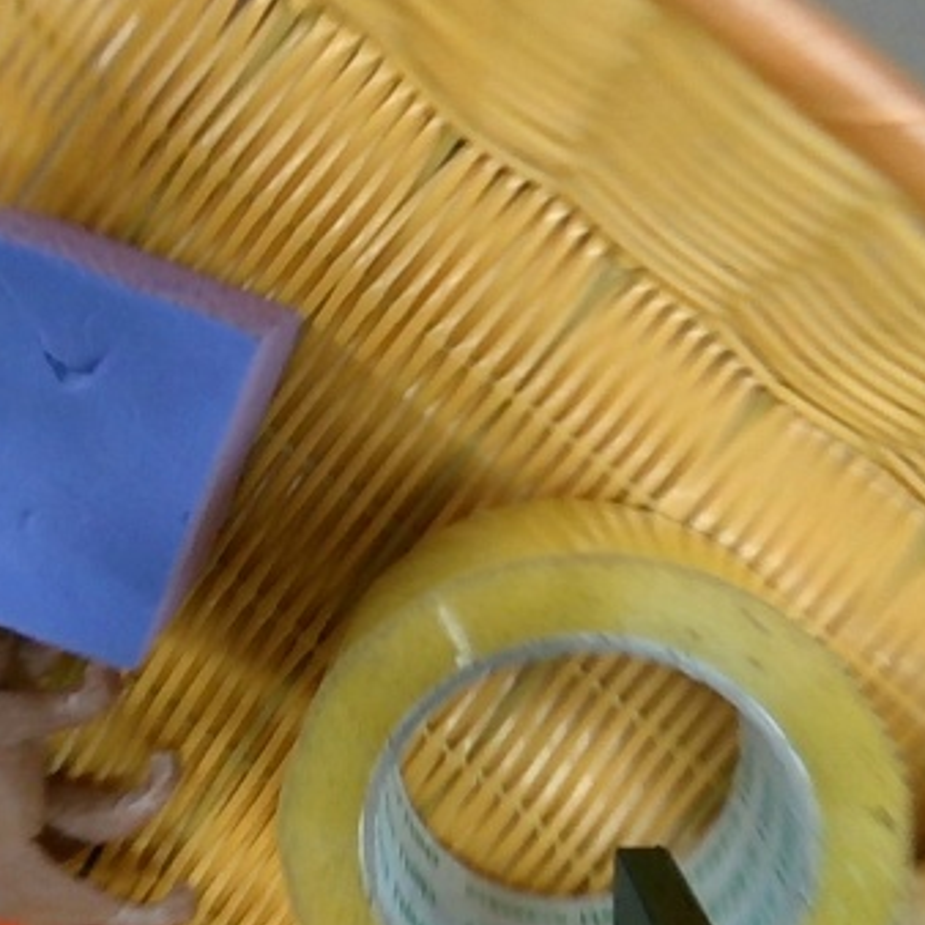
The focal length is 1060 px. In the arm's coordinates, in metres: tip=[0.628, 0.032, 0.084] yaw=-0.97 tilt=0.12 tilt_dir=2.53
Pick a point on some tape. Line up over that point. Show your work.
Tape: pixel (592, 808)
Going straight down, the gripper lands at: (322, 815)
Gap right in the picture: about 0.051 m
Gap up in the picture: about -0.023 m
Picture right, in the arm's axes = (cos(yaw), sin(yaw)) = (cos(-0.97), sin(-0.97)) = (0.565, -0.825)
Picture up, in the arm's axes = (-sin(yaw), cos(yaw)) = (0.825, 0.565)
Move = gap right * picture right + gap up * picture up = 0.051 * (0.565, -0.825) + (-0.023) * (0.825, 0.565) = (0.010, -0.055) m
Target = tip + move = (0.628, 0.032) + (0.010, -0.055) = (0.638, -0.023) m
Length of the move = sqrt(0.010^2 + (-0.055)^2) = 0.056 m
Lined up before the move (within 0.02 m)? 0.056 >= 0.02, so no
